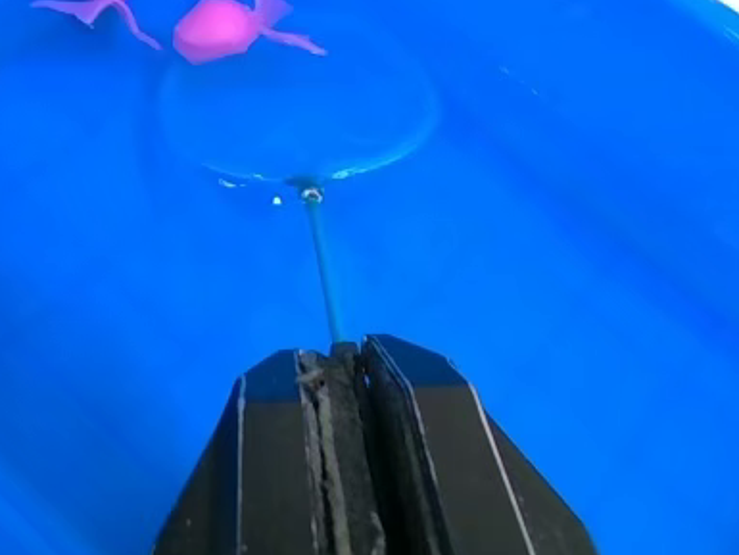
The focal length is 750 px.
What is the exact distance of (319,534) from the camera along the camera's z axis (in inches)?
2.35

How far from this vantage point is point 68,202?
18.6 cm

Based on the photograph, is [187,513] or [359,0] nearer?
[187,513]

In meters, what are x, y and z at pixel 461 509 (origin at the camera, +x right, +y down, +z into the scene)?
(0.007, 0.019, 0.061)

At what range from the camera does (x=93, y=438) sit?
0.160 meters

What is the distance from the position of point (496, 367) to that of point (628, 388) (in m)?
0.037

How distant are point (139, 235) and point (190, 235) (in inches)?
0.51

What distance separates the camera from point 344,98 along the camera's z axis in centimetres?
21.8

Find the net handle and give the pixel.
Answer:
[327, 289]

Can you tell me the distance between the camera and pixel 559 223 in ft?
0.730

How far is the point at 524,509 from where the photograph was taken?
0.207 ft

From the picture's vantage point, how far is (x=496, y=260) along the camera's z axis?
0.212 m

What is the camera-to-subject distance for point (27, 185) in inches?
7.31

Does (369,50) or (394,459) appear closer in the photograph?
(394,459)

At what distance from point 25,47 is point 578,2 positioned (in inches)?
5.88

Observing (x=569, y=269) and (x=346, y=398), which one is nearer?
(x=346, y=398)

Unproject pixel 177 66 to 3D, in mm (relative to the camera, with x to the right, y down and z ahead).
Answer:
(-54, -59, 210)

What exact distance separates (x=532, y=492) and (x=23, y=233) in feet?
0.508
